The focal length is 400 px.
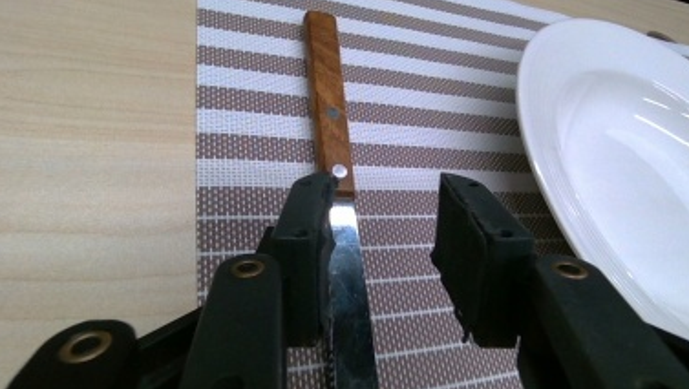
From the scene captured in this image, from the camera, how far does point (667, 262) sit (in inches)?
7.52

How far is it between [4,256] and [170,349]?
0.277ft

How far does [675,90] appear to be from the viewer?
0.746ft

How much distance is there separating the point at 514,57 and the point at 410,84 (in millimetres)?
88

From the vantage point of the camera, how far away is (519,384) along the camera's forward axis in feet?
0.472

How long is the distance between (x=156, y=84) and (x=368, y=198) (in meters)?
0.094

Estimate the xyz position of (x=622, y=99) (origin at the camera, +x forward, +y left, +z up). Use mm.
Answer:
(224, -161, 55)

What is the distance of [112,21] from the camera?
6.35 inches

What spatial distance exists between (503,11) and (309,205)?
0.243 meters

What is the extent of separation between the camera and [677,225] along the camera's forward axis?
20.6 centimetres

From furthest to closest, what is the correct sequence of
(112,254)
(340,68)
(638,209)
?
1. (638,209)
2. (340,68)
3. (112,254)

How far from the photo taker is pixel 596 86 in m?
0.215

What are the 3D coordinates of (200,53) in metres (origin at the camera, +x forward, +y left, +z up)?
(0.167, 0.061, 0.059)

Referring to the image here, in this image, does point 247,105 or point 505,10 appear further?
point 505,10

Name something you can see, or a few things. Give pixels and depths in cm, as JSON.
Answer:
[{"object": "knife", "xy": [329, 103], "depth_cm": 16.7}]

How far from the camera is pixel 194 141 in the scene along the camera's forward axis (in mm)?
148

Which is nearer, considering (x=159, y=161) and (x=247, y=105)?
(x=159, y=161)

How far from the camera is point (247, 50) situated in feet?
0.578
